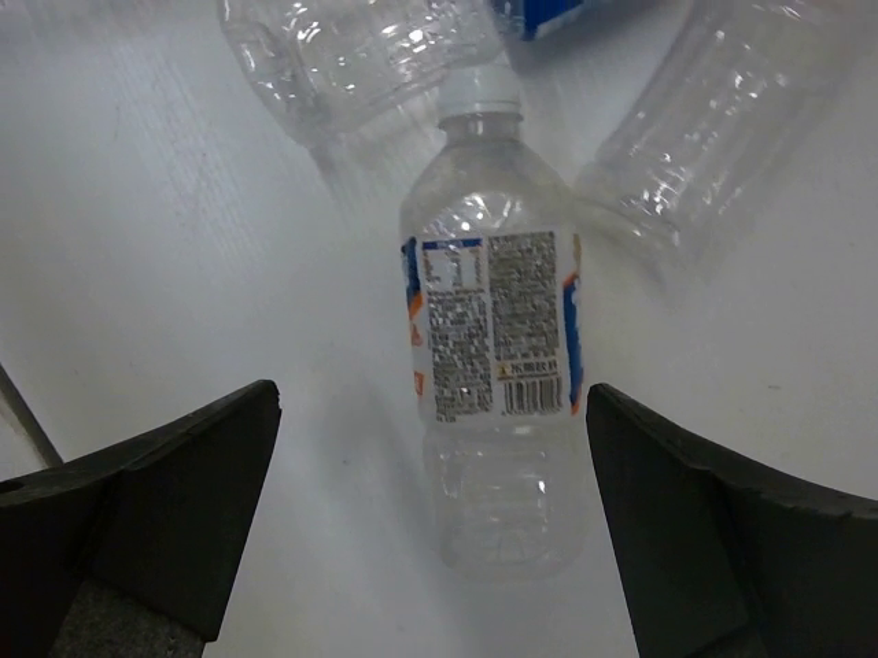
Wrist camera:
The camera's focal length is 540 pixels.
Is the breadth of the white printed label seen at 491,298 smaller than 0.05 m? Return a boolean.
False

